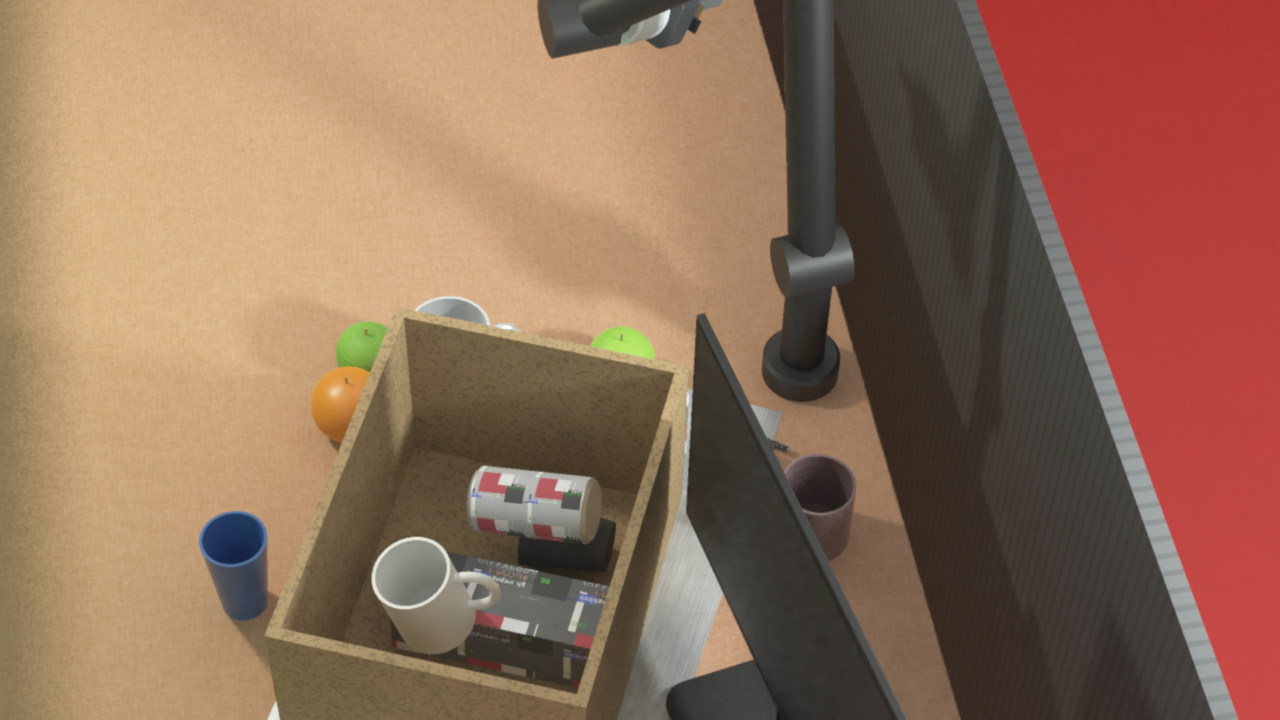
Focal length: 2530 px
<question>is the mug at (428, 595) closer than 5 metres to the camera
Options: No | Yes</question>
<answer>Yes</answer>
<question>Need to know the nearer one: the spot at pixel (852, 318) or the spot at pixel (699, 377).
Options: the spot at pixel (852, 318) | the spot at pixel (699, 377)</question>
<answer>the spot at pixel (699, 377)</answer>
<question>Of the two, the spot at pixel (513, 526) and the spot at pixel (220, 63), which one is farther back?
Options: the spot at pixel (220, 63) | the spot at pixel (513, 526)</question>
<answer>the spot at pixel (220, 63)</answer>
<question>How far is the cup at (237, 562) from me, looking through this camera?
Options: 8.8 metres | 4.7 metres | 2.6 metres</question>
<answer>2.6 metres</answer>
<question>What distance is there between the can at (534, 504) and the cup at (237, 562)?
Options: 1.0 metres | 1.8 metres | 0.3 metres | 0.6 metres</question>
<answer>0.3 metres</answer>
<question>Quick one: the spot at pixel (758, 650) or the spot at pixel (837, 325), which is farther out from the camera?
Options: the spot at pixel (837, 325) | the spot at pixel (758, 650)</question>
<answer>the spot at pixel (837, 325)</answer>
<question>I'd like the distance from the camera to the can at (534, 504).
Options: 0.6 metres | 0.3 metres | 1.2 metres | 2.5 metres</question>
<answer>2.5 metres</answer>
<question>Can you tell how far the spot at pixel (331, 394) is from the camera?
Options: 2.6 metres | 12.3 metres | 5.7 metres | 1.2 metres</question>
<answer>2.6 metres</answer>
